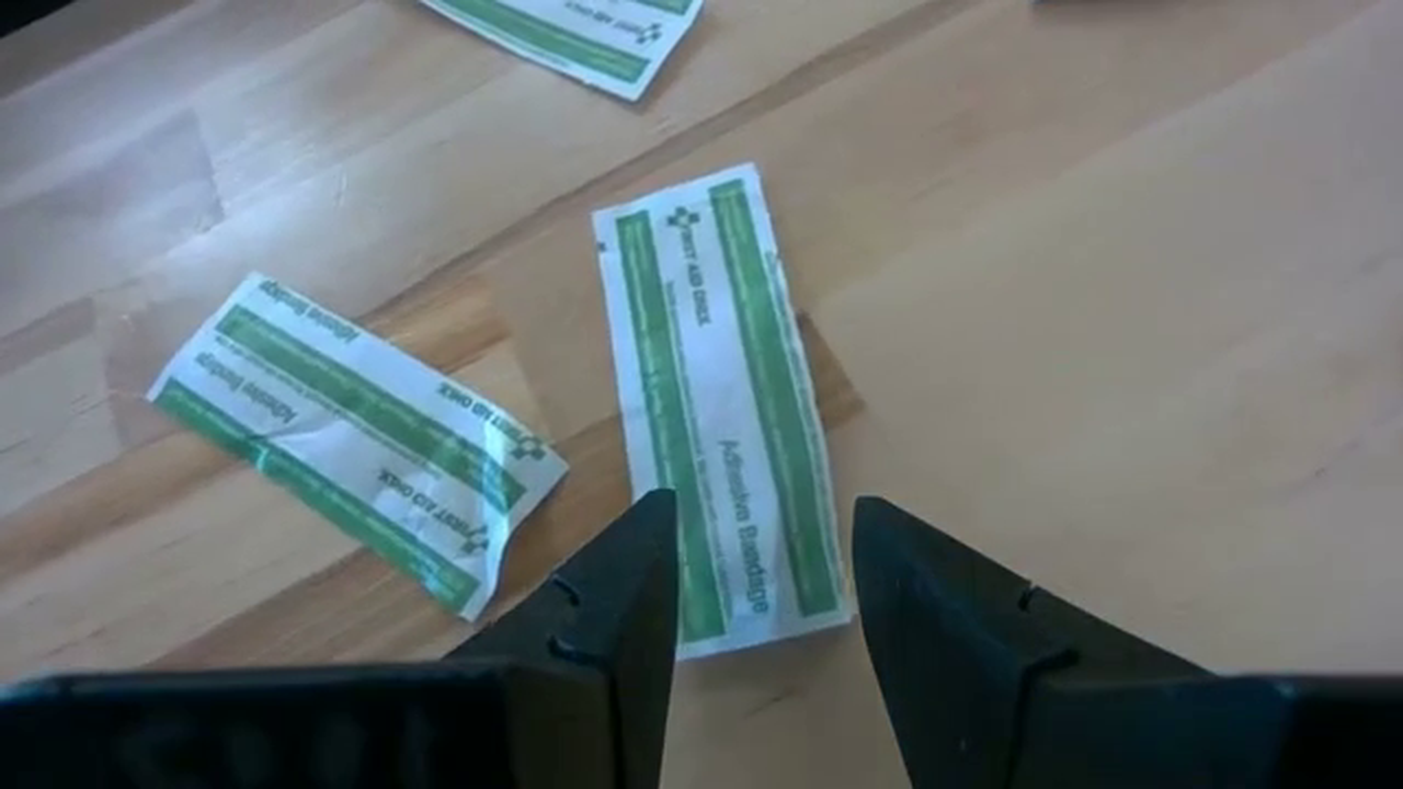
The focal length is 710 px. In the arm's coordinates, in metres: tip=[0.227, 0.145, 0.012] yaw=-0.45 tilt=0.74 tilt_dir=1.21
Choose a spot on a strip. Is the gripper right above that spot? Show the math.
Strip: pixel (713, 395)
Where the gripper would land: (773, 535)
Gap right in the picture: about -0.009 m
Gap up in the picture: about 0.026 m
Picture right, in the arm's axes = (cos(yaw), sin(yaw)) = (cos(-0.45), sin(-0.45)) = (0.900, -0.435)
Picture up, in the arm's axes = (-sin(yaw), cos(yaw)) = (0.435, 0.900)
Move = gap right * picture right + gap up * picture up = -0.009 * (0.900, -0.435) + 0.026 * (0.435, 0.900) = (0.003, 0.027) m
New position = tip + move = (0.227, 0.145) + (0.003, 0.027) = (0.230, 0.172) m
Length of the move = sqrt(0.003^2 + 0.027^2) = 0.027 m
Lined up (within 0.02 m)? 0.027 >= 0.02, so no
